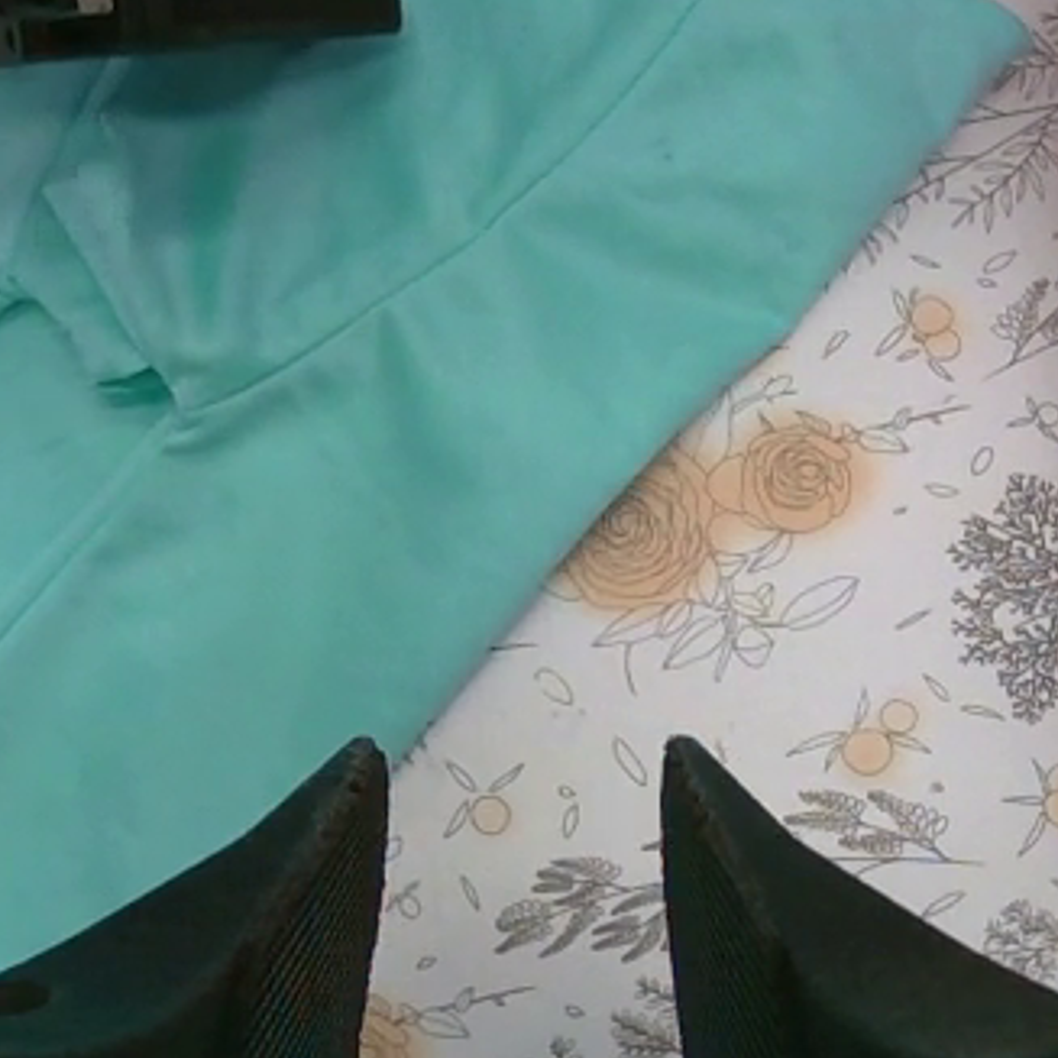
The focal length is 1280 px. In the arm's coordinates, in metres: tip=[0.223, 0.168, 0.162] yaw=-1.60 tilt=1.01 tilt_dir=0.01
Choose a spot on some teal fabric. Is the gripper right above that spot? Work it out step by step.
Teal fabric: pixel (24, 454)
Where the gripper would land: (568, 777)
Error right in the image ~ -0.134 m
Error up in the image ~ 0.079 m
Image right, in the arm's axes = (cos(yaw), sin(yaw)) = (cos(-1.60), sin(-1.60)) = (-0.029, -1.000)
Image up, in the arm's axes = (-sin(yaw), cos(yaw)) = (1.000, -0.029)
Move = error right * image right + error up * image up = -0.134 * (-0.029, -1.000) + 0.079 * (1.000, -0.029) = (0.083, 0.132) m
Target = tip + move = (0.223, 0.168) + (0.083, 0.132) = (0.306, 0.300) m
Length of the move = sqrt(0.083**2 + 0.132**2) = 0.156 m
Lined up (within 0.02 m)? 0.156 >= 0.02, so no
